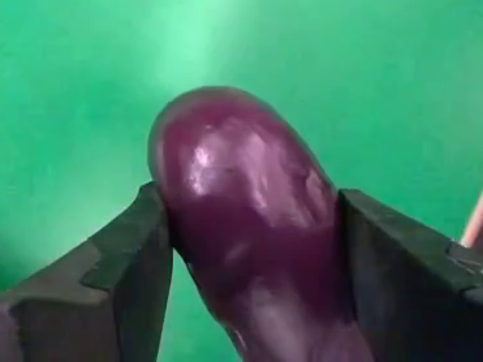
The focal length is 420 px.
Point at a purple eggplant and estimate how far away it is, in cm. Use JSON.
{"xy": [248, 193], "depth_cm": 8.7}
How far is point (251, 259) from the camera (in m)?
0.09
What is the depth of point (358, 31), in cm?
21.6
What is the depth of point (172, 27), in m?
0.20
